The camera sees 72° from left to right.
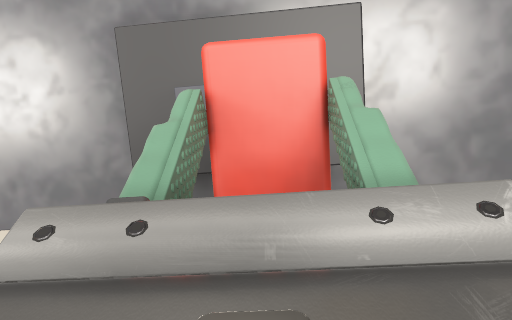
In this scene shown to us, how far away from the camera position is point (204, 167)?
0.332 meters

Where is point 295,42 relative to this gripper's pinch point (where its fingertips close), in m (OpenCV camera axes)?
(0.013, -0.025, -0.009)

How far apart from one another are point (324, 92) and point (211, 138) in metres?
0.055

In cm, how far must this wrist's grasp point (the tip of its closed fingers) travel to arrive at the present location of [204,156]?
17.8

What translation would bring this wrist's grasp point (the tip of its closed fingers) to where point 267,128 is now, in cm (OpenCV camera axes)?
(0.1, 1.2, -0.2)

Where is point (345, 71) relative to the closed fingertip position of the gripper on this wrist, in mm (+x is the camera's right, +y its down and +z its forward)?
(74, -51, 148)

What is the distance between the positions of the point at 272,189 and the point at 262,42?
66 mm

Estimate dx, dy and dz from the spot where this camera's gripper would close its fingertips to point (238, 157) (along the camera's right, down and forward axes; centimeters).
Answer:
(-1.3, 2.5, 0.1)

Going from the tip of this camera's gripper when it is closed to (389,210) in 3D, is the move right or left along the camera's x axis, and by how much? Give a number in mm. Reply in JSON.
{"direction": "right", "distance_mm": 22}

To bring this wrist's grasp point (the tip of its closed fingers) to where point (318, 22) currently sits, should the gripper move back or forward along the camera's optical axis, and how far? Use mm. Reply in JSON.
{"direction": "forward", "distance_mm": 143}

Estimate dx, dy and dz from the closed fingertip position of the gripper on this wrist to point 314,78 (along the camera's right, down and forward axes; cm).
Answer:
(2.1, -0.9, -0.7)

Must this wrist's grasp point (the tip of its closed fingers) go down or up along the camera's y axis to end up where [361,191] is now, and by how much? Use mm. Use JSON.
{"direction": "down", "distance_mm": 33}

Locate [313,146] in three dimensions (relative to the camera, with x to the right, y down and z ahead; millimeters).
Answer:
(26, -6, 159)

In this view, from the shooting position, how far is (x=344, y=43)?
306 millimetres

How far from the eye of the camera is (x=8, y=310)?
61 mm

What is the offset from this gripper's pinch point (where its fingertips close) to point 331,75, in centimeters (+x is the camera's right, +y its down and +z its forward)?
(6.2, -4.8, 14.9)

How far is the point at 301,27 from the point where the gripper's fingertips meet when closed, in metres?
0.173

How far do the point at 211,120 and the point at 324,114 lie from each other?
0.167 feet

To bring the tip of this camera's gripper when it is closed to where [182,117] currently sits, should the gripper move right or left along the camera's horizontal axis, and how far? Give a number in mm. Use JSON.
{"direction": "left", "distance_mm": 33}

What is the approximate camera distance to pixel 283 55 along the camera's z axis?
0.505ft
